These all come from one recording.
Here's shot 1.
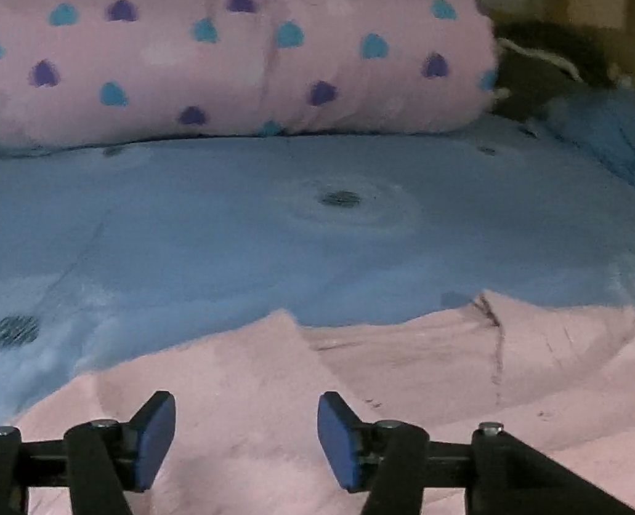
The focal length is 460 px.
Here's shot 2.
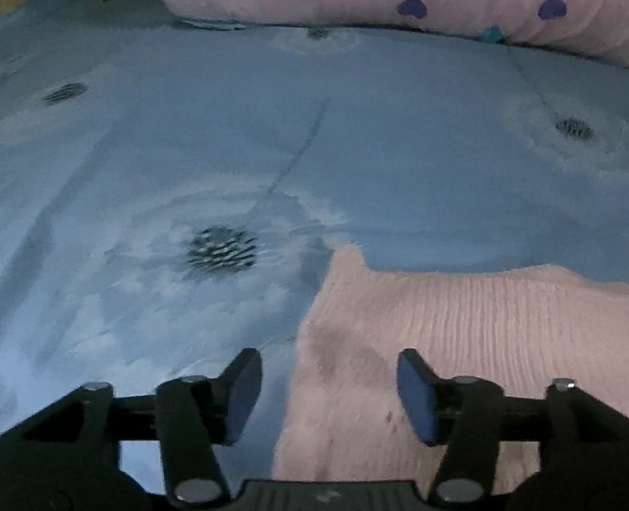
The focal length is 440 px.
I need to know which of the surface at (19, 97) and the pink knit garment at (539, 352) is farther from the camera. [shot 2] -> surface at (19, 97)
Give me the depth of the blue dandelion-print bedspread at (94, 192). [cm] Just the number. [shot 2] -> 31.7
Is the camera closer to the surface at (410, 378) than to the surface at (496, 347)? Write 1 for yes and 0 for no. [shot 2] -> 1
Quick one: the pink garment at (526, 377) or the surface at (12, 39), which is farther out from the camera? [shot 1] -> surface at (12, 39)
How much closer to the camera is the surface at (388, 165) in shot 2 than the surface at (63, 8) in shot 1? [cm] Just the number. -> 18.6
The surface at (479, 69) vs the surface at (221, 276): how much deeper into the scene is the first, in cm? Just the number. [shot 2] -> 22.1
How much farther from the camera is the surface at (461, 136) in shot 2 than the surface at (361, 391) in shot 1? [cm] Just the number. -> 10.3
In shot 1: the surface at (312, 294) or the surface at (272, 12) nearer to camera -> surface at (312, 294)
